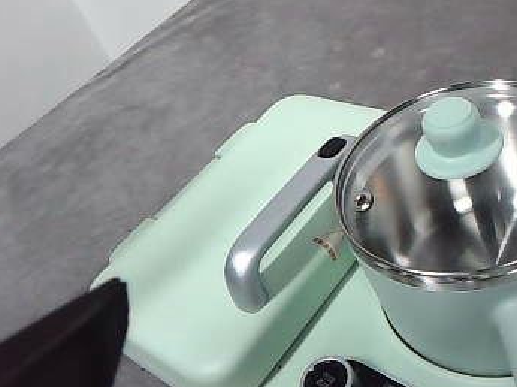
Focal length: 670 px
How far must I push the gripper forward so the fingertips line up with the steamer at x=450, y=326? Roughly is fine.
194 mm along the approach axis.

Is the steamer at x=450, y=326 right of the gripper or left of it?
My answer: right.

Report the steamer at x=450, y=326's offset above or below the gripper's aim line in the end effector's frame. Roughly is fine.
152 mm down in the tool frame.

